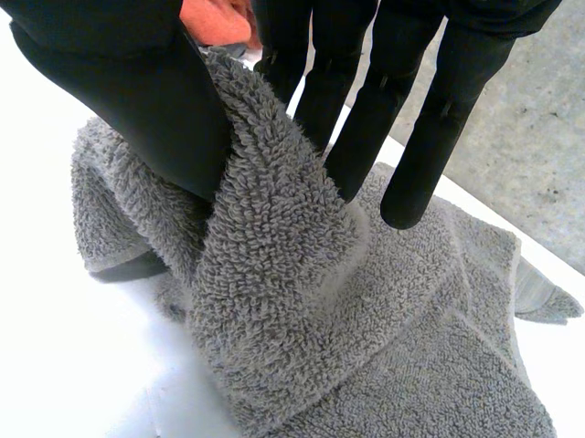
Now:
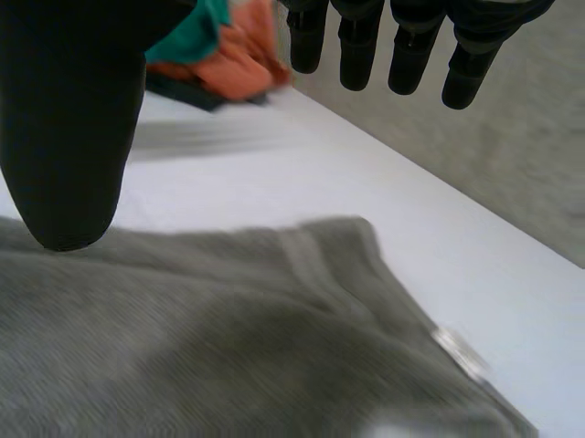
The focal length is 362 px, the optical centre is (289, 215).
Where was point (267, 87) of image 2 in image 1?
[247, 42]
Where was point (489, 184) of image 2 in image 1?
[465, 163]
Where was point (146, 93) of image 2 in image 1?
hidden
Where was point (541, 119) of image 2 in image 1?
[522, 99]
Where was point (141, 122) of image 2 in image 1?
hidden
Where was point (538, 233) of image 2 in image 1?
[509, 214]
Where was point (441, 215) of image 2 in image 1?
hidden
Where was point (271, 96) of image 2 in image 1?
[248, 54]
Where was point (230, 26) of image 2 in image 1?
out of view
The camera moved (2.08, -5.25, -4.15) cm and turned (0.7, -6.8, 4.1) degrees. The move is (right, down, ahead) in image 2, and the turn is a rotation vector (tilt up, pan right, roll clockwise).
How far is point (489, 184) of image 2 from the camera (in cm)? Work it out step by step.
Match in image 1: (465, 163)
Lens distortion: small
With the camera's turn undone = (465, 163) rotated by (-0.7, 6.8, -4.1) degrees = (517, 149)
Disparity in y = 149 - 184 = -35 px
Pixels from centre = 149 - 215 = -66 px
Depth = (focal length * move down - pixels from centre * move ahead) / disparity = (362 * (-5.25) - (-66) * (-4.15)) / (-35) = (-1900.5 - 273.9) / (-35) = -2174.4 / (-35) = 62.1 cm
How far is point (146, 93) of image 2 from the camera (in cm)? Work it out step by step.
Match in image 1: hidden, so can't triangulate
Depth ~ 56.8 cm
